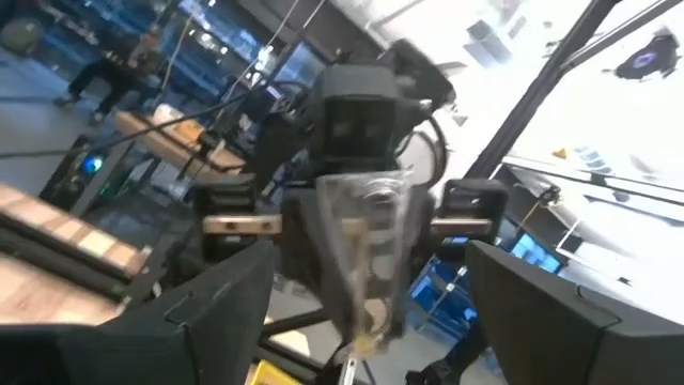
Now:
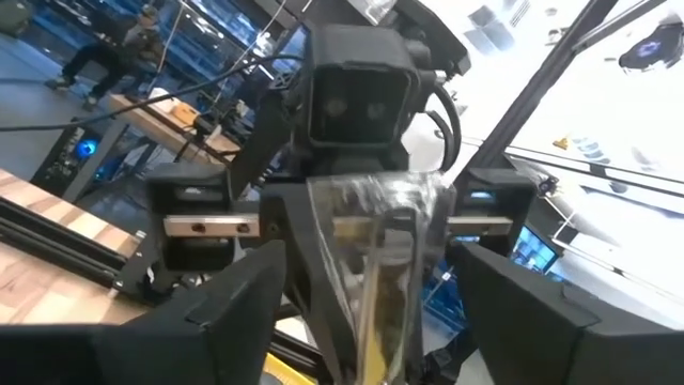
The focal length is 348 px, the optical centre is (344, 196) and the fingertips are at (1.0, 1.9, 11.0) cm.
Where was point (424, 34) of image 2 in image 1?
[419, 72]
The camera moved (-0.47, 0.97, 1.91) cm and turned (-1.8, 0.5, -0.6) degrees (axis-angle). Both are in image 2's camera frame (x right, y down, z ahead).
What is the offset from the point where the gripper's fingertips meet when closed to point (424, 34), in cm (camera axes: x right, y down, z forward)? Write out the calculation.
In image 1: (419, 72)
Lens distortion: small
Without the rotation = (419, 72) rotated by (1.8, -0.5, 0.6) degrees = (418, 61)
Parallax in y = 61 - 34 = 27 px
Pixels from centre = 61 - 196 = -135 px
Depth = (focal length × move down - pixels from centre × move ahead) / parallax = (348 × 0.97 - (-135) × 1.91) / 27 = (337.56 - (-257.85)) / 27 = 595.41 / 27 = 22.1 cm
Right of the camera ≈ 5.2 cm
Down from the camera ≈ -10.4 cm
Offset = (right, down, depth) - fingertips = (5.2, -10.4, 22.1) - (1.0, 1.9, 11.0) = (4.2, -12.3, 11.1) cm
If I closed now, would that point be between the fingertips? no
